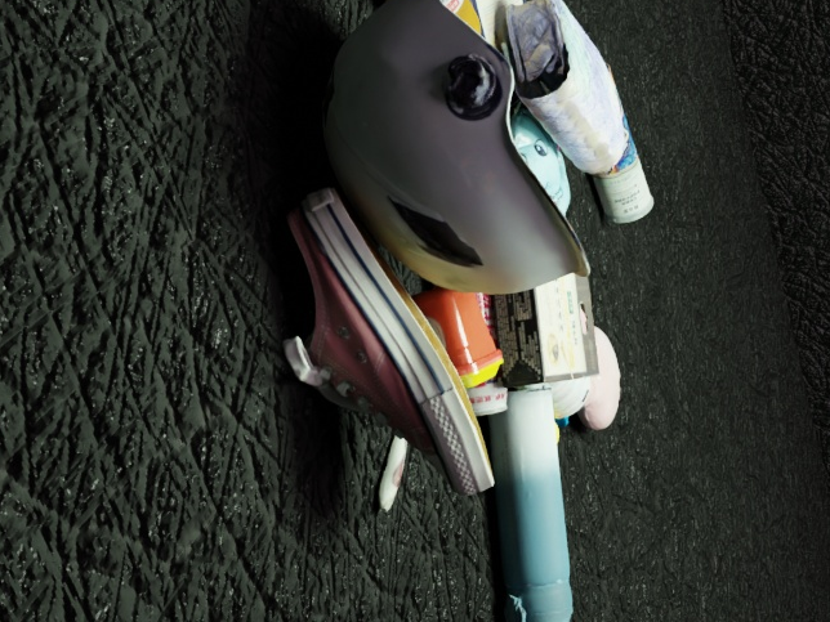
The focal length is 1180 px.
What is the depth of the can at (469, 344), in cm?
104.2
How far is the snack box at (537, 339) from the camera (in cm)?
107.3
